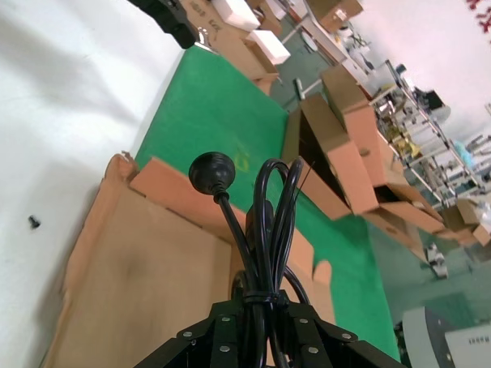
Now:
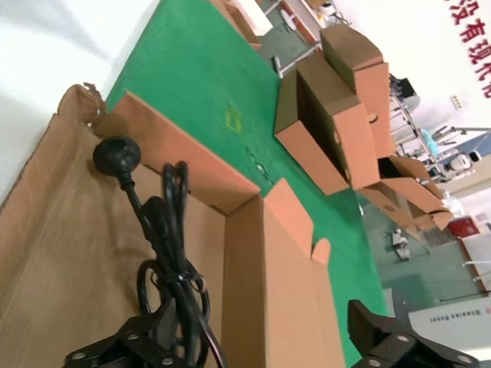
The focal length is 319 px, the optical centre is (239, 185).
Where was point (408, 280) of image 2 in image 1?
[447, 298]
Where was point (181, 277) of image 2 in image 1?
moved
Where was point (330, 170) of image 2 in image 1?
[333, 198]
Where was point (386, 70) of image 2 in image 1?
[371, 111]
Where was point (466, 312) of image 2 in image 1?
out of view
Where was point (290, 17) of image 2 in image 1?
[311, 38]
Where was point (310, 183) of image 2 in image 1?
[315, 210]
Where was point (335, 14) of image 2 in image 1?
[352, 35]
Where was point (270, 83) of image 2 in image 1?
[278, 120]
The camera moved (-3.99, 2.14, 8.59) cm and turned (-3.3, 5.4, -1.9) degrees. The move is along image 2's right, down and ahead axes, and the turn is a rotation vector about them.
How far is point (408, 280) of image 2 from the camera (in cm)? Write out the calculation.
In image 1: (447, 298)
Lens distortion: small
Corrected for the turn = (447, 298) rotated by (3.3, -5.4, 1.9) degrees = (400, 278)
Shift in x = 400 - 408 = -8 px, too small to triangulate
Depth by eye ≈ 344.0 cm
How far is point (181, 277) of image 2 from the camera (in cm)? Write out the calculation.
In image 1: it moved, so can't triangulate
Depth by eye ≈ 21.8 cm
